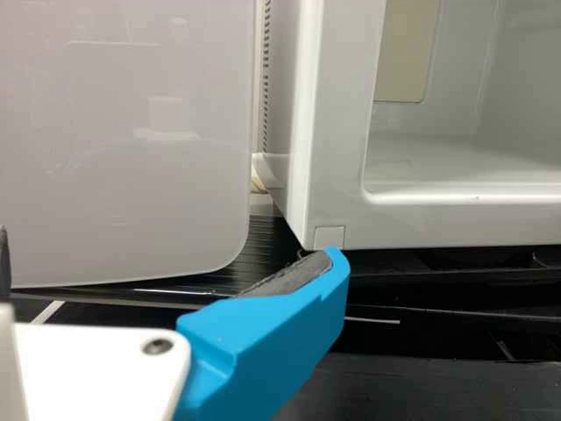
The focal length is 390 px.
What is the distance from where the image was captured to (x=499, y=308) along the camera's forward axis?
1.034 feet

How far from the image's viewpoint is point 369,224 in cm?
29.1

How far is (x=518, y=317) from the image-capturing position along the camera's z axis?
307 mm

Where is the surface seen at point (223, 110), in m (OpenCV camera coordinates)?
(-0.038, -0.067, 0.269)

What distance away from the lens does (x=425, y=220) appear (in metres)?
0.30

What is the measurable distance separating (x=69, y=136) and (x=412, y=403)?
262 millimetres

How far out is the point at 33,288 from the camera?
0.31 meters

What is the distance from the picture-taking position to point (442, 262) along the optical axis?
0.31 metres

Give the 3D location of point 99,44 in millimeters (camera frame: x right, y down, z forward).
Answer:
(-111, -102, 244)

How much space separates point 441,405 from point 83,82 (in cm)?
28.0

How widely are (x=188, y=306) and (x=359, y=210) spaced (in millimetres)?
156

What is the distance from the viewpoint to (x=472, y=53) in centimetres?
48.5

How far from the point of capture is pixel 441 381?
0.724 feet

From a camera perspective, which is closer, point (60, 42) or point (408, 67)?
point (60, 42)

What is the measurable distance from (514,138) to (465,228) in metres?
0.22

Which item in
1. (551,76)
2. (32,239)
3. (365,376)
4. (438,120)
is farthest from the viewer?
(438,120)

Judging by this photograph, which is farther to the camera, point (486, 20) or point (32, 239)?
point (486, 20)

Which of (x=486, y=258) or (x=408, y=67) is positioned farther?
(x=408, y=67)

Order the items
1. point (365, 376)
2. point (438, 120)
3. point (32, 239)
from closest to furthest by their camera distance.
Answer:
point (365, 376)
point (32, 239)
point (438, 120)

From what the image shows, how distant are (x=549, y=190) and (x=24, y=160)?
395 mm

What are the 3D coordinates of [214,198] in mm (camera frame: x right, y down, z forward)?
(-49, -8, 294)

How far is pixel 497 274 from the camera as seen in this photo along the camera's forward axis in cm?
30.6

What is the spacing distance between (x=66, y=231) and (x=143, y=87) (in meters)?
0.12
